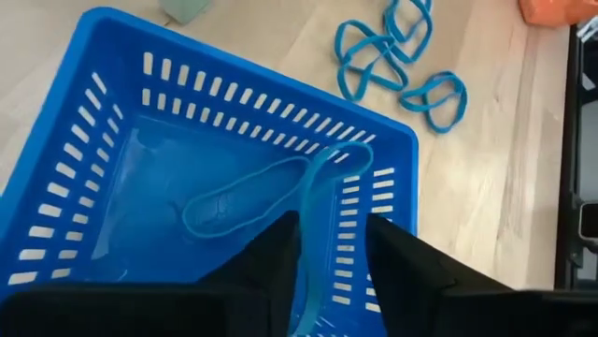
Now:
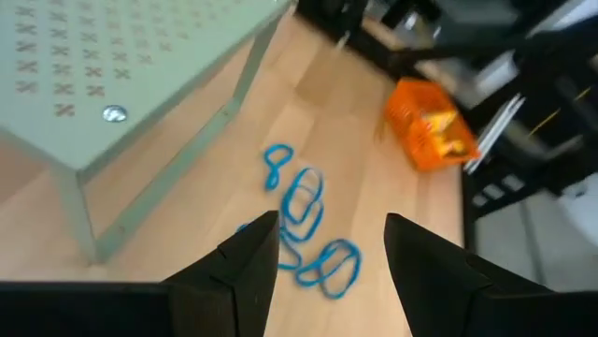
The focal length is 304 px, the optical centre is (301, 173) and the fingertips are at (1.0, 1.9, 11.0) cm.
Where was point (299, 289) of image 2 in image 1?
[404, 112]
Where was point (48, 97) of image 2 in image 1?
out of view
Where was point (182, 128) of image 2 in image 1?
out of view
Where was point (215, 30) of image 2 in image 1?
out of view
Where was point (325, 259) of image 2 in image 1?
[431, 88]
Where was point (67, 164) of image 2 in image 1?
out of view
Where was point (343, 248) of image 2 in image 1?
[448, 82]
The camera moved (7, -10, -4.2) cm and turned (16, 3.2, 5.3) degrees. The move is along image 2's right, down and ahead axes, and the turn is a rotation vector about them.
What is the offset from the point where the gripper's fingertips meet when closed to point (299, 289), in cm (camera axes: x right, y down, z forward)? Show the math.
In image 1: (404, 112)
Lens distortion: small
Corrected for the turn = (404, 112) rotated by (-16, -3.2, -5.3) degrees = (382, 190)
Parallax in y = 190 - 289 = -99 px
Pixels from centre = 190 - 173 = 17 px
Depth = (focal length * move down - pixels from centre * move ahead) / parallax = (304 * (-10) - 17 * (-4.2)) / (-99) = (-3040 - (-71.4)) / (-99) = -2968.6 / (-99) = 30.0 cm
Right of the camera ≈ -0.2 cm
Down from the camera ≈ 11.6 cm
Offset = (right, down, depth) - fingertips = (-0.2, 11.6, 30.0) - (1.0, 1.9, 11.0) = (-1.2, 9.7, 19.0) cm
Between the fingers? no
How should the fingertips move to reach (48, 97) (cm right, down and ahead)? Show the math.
In image 1: out of view, so can't triangulate
Depth by eye ≈ 12.8 cm
Right of the camera = (x - centre x) * depth / focal length = (48 - 301) * 12.8 / 304 = -10.7 cm
Down from the camera = (y - centre y) * depth / focal length = (97 - 173) * 12.8 / 304 = -3.2 cm
Offset = (right, down, depth) - fingertips = (-10.7, -3.2, 12.8) - (1.0, 1.9, 11.0) = (-11.7, -5.1, 1.8) cm
Between the fingers? no
